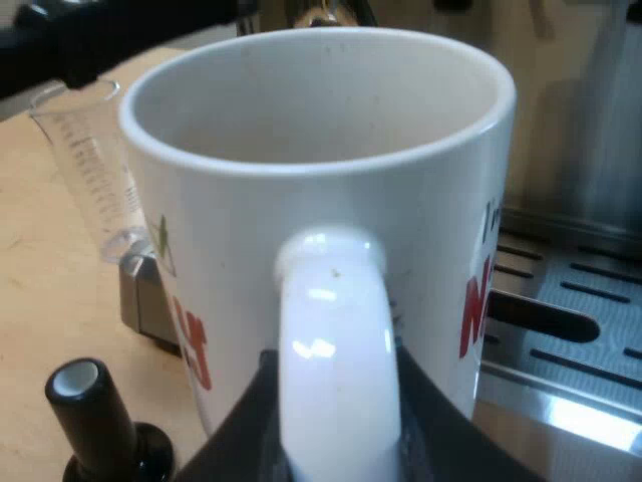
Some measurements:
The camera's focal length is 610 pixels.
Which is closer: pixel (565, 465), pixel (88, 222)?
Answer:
pixel (565, 465)
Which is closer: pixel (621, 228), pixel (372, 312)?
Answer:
pixel (372, 312)
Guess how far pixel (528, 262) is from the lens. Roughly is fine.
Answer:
30 cm
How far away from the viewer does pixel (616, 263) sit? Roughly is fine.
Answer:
29 cm
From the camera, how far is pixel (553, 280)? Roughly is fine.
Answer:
29 cm
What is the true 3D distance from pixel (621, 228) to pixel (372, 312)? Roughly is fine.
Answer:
26 cm
